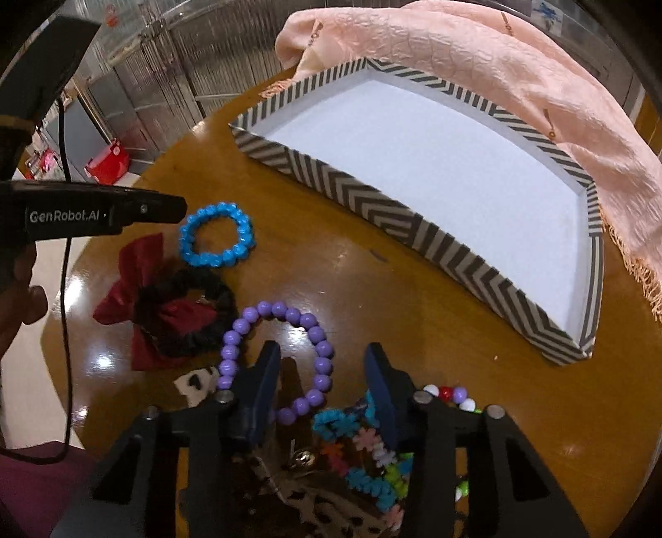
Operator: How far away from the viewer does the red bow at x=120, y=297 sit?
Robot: about 5.6 in
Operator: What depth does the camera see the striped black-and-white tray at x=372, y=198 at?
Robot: about 5.6 in
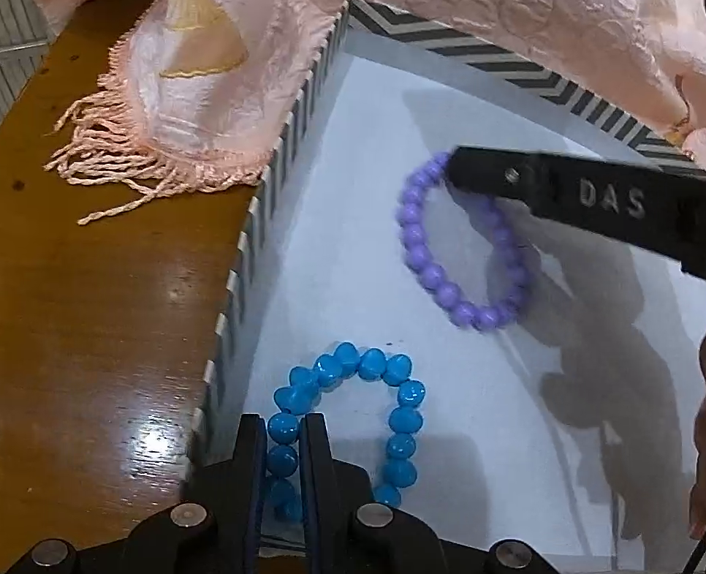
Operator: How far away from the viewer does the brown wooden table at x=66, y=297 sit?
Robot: about 5.7 in
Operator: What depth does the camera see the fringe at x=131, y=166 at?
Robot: about 6.7 in
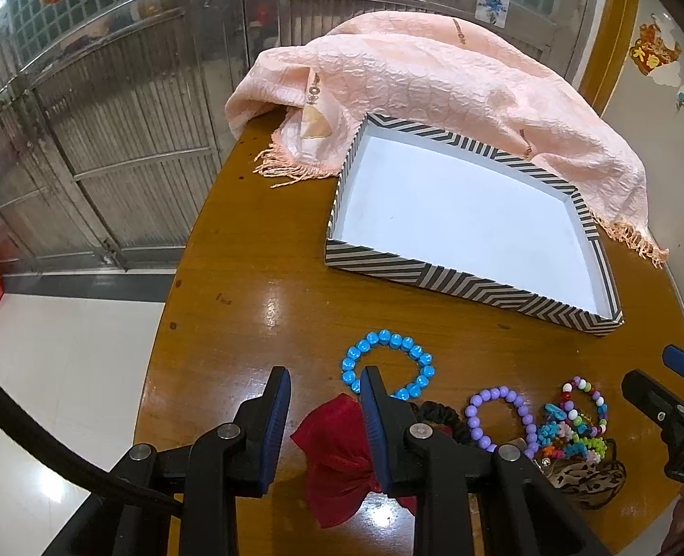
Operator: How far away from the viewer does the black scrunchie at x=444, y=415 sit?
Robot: about 7.2 in
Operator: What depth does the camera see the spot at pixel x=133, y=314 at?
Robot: about 41.3 in
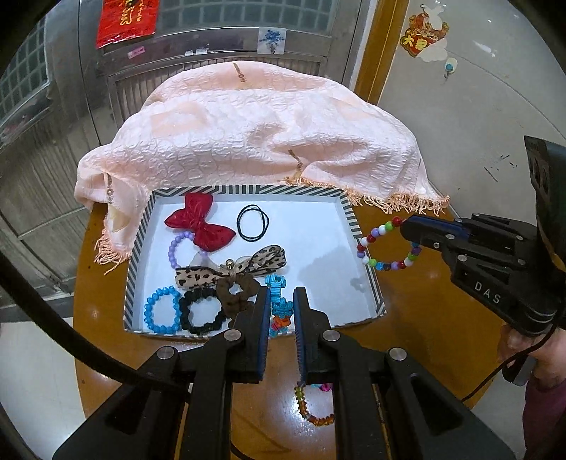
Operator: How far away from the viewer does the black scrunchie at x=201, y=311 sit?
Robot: about 9.9 in
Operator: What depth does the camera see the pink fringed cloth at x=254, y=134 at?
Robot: about 13.3 in
